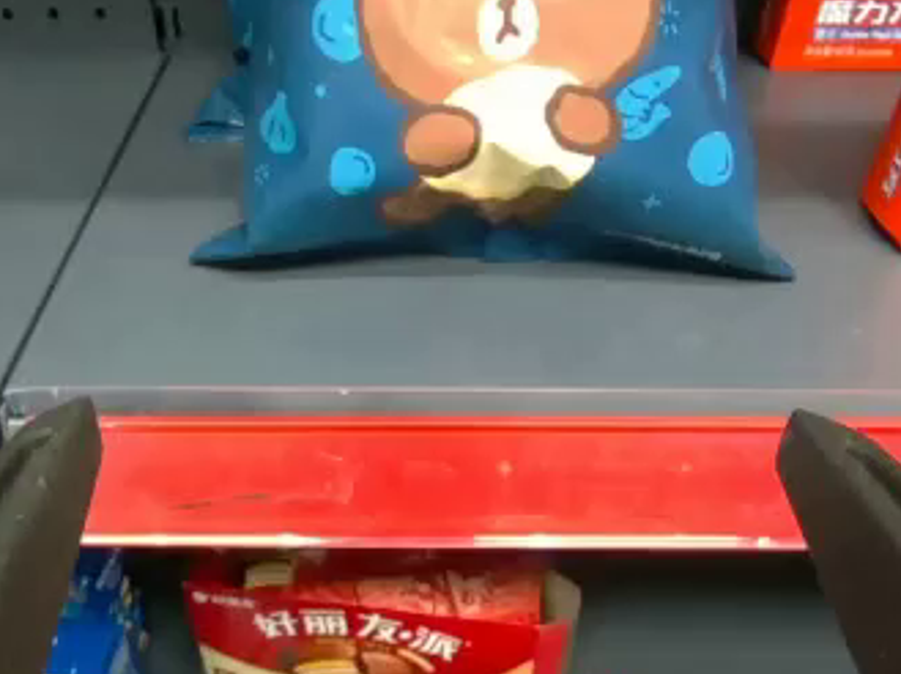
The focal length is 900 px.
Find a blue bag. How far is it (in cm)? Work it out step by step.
Pixel: (499, 116)
Edges: (246, 110), (747, 123)
Size in the image = √((747 - 246)² + (123 - 110)²) = 501 px
True size ≈ 15.5 cm
Distance from the camera = focal length × true size / size in the image = 900 × 15.5 / 501 = 27.8 cm
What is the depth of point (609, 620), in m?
0.658
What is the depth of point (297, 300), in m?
0.294
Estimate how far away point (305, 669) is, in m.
0.622
